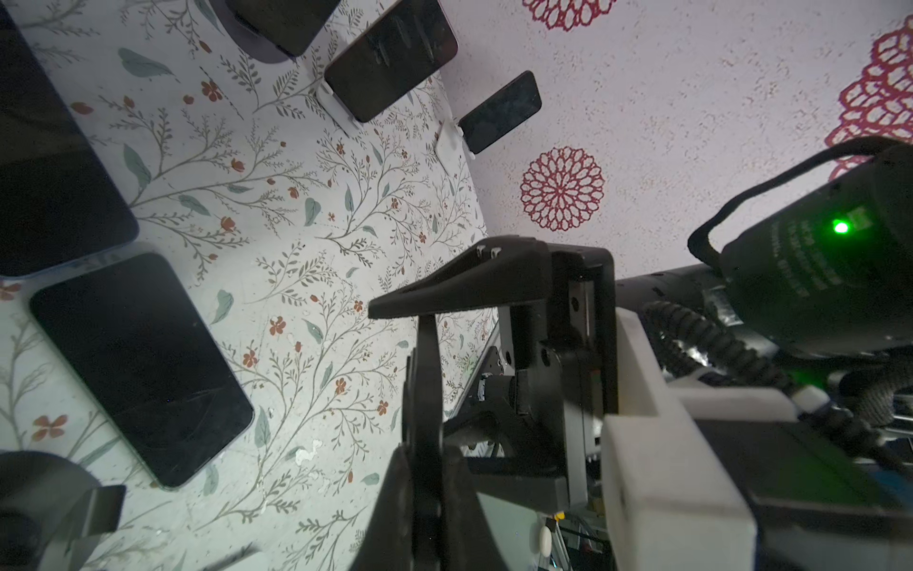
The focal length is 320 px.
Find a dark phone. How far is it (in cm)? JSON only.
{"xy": [515, 103], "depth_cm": 56.2}
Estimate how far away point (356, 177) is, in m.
0.413
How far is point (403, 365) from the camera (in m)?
0.443
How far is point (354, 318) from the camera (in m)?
0.381
